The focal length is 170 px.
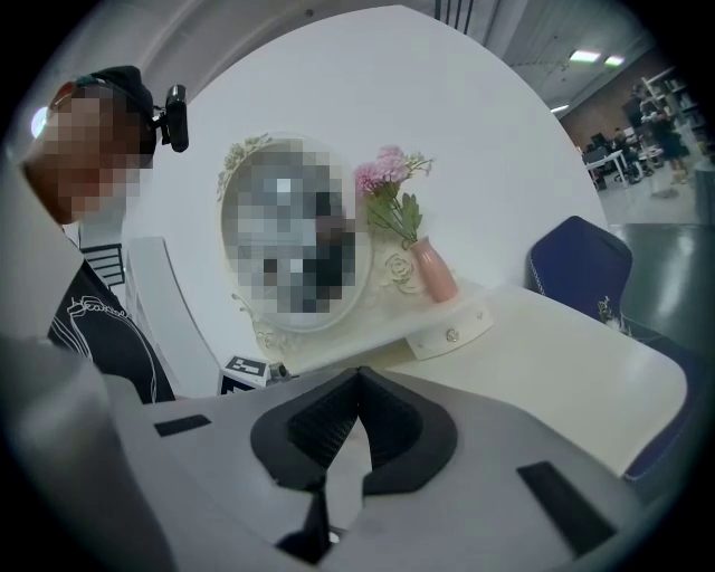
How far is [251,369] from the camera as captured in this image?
0.20m

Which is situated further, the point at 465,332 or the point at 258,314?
the point at 258,314

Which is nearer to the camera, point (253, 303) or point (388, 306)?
point (388, 306)

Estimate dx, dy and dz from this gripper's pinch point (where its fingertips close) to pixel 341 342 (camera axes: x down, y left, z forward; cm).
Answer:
(11.8, 4.3, 37.7)

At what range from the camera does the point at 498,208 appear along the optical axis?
0.35 m

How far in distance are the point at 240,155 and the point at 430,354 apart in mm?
815

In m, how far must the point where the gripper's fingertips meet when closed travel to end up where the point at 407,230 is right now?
0.27

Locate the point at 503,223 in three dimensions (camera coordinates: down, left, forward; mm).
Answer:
(-161, -386, 353)

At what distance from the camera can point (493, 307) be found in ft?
1.09

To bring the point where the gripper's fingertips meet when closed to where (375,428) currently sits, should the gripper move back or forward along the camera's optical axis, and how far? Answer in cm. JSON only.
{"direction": "back", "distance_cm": 2.6}

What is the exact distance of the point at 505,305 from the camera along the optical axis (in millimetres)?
310

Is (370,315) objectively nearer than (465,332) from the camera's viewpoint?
No

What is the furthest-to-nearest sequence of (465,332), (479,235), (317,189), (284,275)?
(284,275) → (317,189) → (479,235) → (465,332)

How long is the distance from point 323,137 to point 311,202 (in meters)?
0.19

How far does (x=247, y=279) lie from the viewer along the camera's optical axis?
541 mm

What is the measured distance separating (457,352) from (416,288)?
0.18m

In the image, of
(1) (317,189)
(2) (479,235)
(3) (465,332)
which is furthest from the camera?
(1) (317,189)

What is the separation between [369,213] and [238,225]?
51.4 cm

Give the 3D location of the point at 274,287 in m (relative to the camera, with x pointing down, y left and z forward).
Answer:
(0.010, 0.276, 0.523)

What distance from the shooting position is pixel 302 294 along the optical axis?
500mm

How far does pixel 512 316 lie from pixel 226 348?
1.08 meters

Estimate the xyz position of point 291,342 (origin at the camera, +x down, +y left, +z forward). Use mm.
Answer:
(200, 232, 546)

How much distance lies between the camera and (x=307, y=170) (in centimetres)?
41.2

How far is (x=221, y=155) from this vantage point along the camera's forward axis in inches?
17.34

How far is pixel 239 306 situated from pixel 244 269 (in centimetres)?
14.9

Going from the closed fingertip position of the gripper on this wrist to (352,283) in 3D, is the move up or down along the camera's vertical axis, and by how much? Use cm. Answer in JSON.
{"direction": "up", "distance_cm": 5.7}

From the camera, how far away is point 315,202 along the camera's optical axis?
429 millimetres
